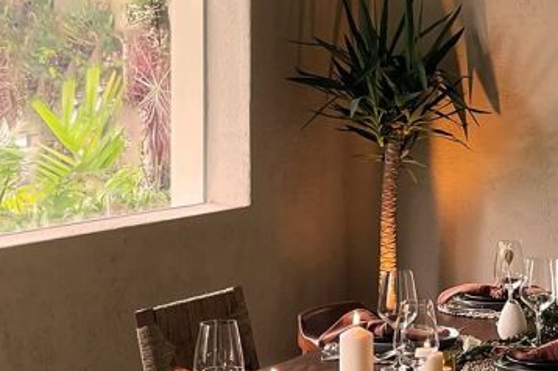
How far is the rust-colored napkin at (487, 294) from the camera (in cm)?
458.6
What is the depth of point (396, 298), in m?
3.553
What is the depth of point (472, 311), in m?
4.418
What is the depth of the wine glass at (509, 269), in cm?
424.6
